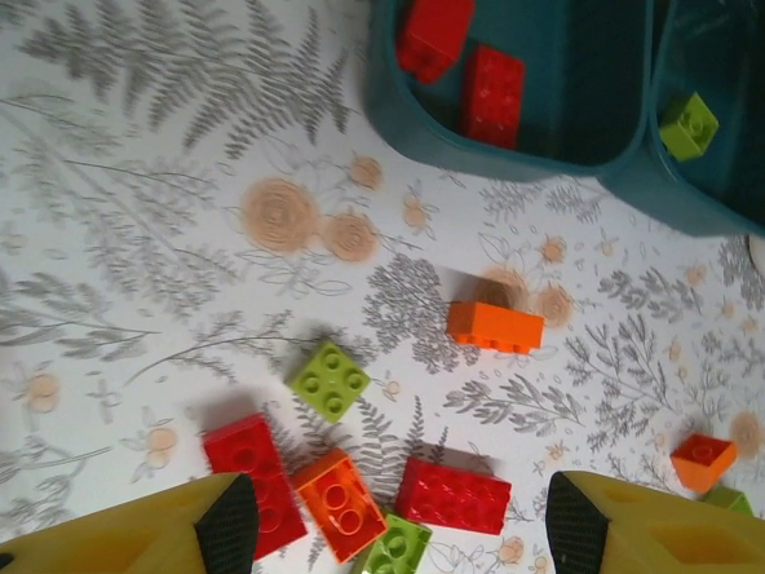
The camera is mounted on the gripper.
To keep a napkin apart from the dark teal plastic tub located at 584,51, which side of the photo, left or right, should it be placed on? Left.
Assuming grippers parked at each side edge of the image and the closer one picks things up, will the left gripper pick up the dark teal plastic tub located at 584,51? No.
